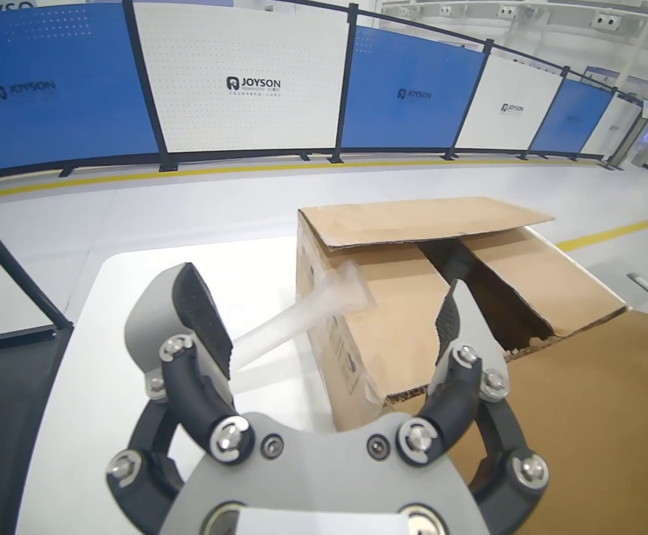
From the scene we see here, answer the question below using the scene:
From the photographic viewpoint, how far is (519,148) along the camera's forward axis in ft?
10.257

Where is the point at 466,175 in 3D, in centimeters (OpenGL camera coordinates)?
(145.7, 93.6, -254.9)

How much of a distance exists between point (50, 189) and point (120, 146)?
1.808 feet

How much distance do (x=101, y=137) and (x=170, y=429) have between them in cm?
246.3

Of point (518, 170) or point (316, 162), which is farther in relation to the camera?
point (518, 170)

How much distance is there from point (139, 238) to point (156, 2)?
1461 mm

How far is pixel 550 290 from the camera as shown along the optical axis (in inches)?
10.18

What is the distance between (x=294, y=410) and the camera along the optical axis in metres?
0.294

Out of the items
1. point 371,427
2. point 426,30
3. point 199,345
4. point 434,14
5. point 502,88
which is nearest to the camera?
point 371,427

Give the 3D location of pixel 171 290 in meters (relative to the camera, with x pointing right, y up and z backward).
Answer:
(-0.056, -0.008, -0.090)

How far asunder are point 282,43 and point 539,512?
2.460 m

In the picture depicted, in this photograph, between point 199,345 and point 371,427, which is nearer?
point 371,427

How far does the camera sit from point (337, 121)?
2.282 meters

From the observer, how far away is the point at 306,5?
1672 millimetres

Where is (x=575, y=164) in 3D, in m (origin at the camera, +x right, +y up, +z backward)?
(3.754, 1.539, -3.506)

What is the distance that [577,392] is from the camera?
0.542 feet

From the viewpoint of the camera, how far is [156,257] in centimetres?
44.8

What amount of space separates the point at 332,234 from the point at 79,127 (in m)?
2.388

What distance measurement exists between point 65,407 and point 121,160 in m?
2.247

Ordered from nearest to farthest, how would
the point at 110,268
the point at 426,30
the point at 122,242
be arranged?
the point at 110,268 → the point at 122,242 → the point at 426,30

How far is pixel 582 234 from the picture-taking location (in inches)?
79.23

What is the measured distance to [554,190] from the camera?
2611mm

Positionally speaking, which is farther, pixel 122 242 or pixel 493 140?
pixel 493 140
